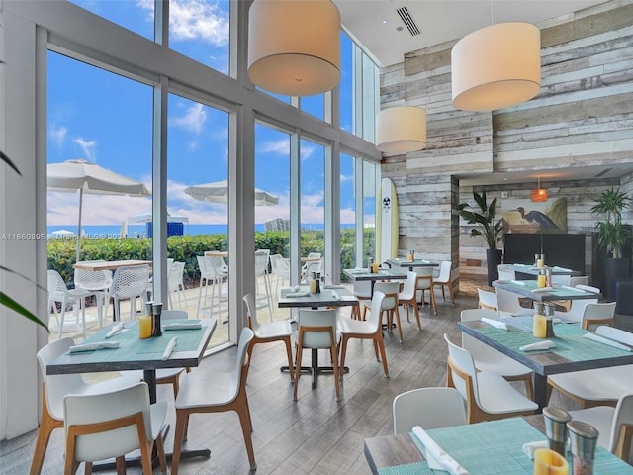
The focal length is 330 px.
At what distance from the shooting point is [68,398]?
1479mm

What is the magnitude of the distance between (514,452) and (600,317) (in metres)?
2.78

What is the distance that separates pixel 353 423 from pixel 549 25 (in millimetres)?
7588

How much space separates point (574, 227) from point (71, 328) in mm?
9947

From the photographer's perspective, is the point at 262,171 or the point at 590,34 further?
the point at 590,34

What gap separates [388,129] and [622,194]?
571 centimetres

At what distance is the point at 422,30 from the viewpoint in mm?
6566

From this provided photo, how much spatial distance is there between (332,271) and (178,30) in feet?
14.9

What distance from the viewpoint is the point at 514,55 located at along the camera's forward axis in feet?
8.38

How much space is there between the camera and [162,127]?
3523 mm

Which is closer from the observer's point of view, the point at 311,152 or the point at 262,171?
the point at 262,171

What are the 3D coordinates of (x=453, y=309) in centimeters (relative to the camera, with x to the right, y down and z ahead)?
(264, 138, 644)

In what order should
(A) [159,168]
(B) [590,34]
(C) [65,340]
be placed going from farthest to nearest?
(B) [590,34], (A) [159,168], (C) [65,340]

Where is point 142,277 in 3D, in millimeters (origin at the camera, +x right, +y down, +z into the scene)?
(-1823, 421, 3510)

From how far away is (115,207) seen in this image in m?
3.30

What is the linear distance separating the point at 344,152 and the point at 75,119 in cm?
485

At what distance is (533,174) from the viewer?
7.05 meters

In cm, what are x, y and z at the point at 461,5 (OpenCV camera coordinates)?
(253, -405, 584)

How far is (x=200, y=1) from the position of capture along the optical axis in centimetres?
405

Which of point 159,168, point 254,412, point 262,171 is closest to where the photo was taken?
point 254,412

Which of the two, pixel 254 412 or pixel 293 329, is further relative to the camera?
pixel 293 329

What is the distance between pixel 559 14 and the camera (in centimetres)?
604

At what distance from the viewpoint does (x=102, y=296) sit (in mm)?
3414
